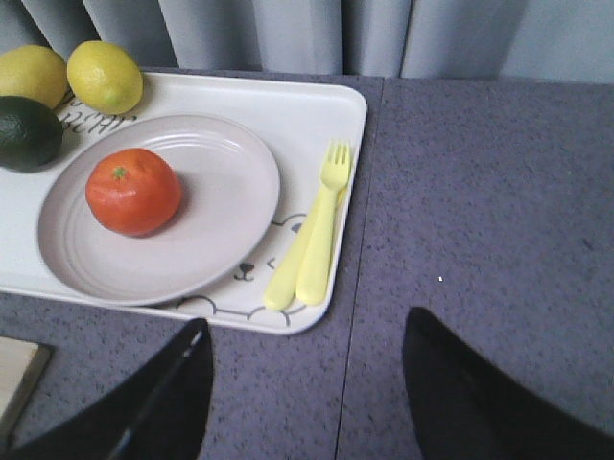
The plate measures 0.20 m across.
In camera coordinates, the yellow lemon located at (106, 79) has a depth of 0.44 m.
